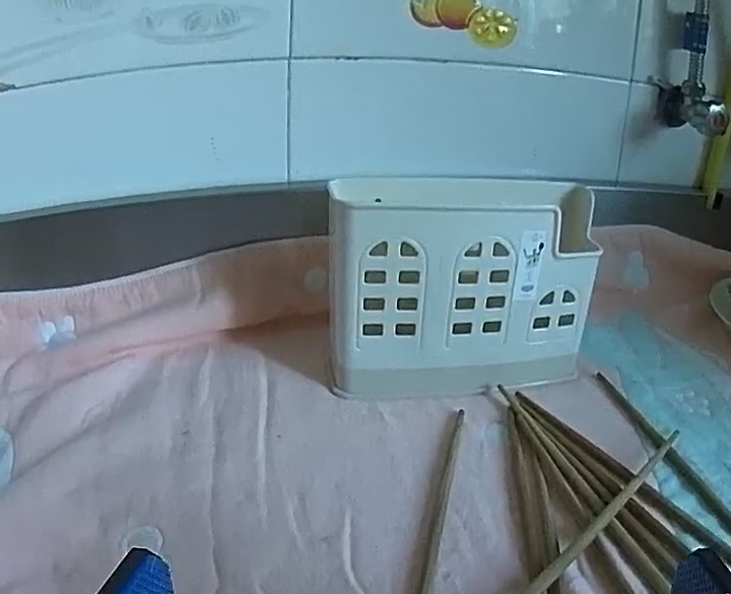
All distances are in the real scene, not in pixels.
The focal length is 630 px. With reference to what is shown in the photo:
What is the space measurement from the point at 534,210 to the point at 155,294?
0.30 metres

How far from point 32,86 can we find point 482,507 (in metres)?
0.47

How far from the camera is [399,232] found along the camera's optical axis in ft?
1.28

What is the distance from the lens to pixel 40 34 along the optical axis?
0.43 m

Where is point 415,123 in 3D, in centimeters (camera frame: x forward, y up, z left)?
(53.5, 15.3, -4.2)

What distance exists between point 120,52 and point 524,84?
0.35 meters

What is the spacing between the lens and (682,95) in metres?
0.55

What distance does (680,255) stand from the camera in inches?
23.58

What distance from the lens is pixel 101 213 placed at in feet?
1.58

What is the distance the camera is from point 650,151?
594mm

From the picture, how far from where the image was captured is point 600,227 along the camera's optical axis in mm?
582

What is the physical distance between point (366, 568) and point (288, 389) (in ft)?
0.57

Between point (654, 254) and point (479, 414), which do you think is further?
point (654, 254)

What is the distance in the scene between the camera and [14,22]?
41.5 centimetres

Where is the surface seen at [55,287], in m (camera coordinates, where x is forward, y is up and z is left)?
(0.490, 0.015, 0.266)

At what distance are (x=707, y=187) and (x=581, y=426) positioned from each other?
0.37 meters

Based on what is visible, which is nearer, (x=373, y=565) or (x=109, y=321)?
(x=373, y=565)

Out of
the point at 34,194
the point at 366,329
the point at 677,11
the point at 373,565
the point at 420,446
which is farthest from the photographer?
the point at 677,11

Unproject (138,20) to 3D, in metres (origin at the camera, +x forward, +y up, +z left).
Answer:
(0.445, 0.225, 0.183)

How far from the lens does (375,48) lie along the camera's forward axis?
1.637 ft

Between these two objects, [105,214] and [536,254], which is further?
[105,214]

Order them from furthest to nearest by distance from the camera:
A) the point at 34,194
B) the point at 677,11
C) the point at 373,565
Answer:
the point at 677,11 > the point at 34,194 > the point at 373,565

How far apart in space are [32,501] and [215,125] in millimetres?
322
